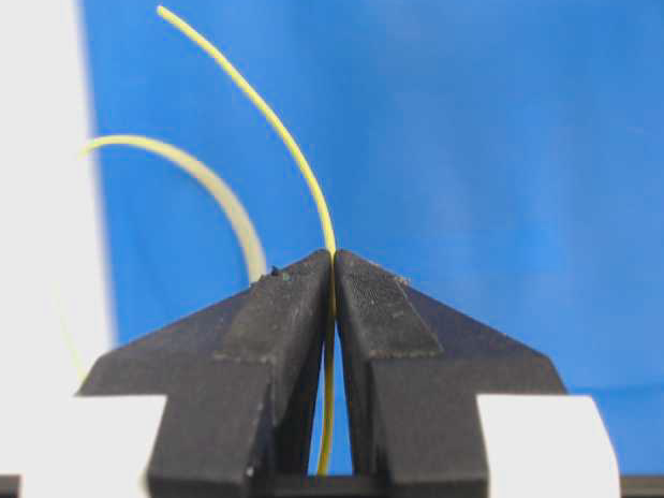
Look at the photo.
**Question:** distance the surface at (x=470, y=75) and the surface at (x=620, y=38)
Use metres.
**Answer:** 0.070 metres.

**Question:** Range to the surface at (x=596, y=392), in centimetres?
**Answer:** 28.8 centimetres.

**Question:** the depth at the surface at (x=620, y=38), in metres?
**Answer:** 0.293 metres.

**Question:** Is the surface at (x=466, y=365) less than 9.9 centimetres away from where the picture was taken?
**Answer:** Yep.

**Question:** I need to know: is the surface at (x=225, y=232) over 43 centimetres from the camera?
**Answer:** Nope.

